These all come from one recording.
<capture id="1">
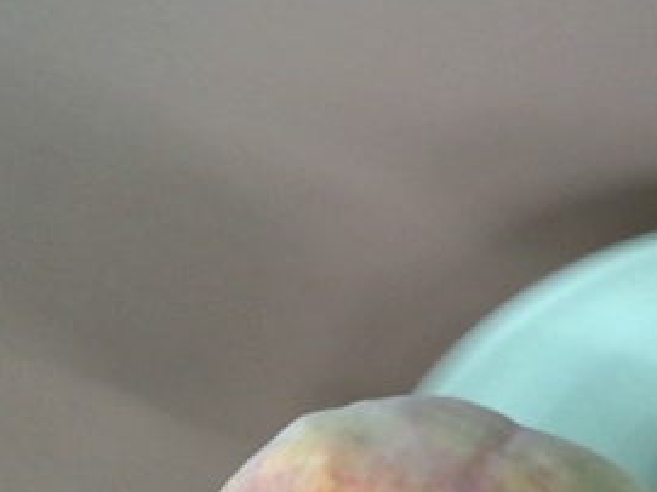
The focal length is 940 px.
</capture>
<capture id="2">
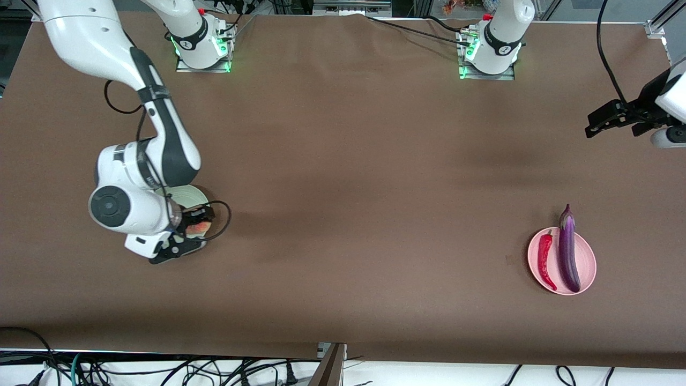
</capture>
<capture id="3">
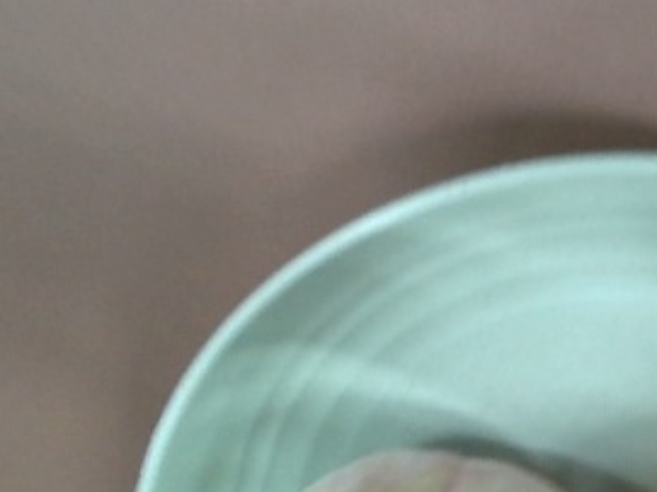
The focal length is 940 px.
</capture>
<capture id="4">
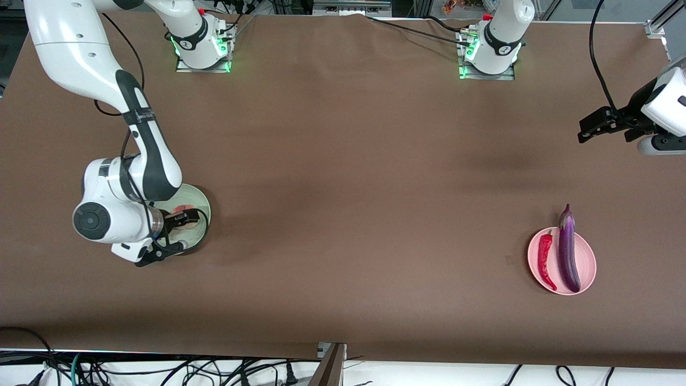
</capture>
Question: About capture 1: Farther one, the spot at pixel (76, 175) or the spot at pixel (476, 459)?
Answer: The spot at pixel (76, 175)

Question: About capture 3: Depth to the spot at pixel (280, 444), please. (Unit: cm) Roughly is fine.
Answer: 22 cm

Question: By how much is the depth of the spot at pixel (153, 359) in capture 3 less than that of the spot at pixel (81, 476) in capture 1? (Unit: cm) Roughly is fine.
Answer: 6 cm

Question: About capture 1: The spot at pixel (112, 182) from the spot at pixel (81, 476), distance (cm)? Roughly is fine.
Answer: 9 cm

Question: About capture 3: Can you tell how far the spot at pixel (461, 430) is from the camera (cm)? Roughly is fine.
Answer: 22 cm

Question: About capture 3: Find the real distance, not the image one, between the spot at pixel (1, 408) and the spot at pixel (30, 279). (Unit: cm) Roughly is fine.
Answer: 4 cm

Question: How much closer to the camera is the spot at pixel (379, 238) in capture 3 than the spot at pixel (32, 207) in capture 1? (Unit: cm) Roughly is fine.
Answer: 9 cm

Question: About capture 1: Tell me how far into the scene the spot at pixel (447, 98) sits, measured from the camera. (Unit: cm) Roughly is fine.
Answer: 25 cm

